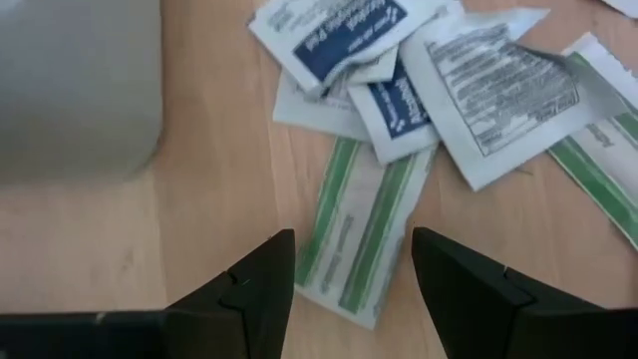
- Current distance from fingertips to the green-striped packet at (364, 234) (m)?
- My estimate: 0.005 m.
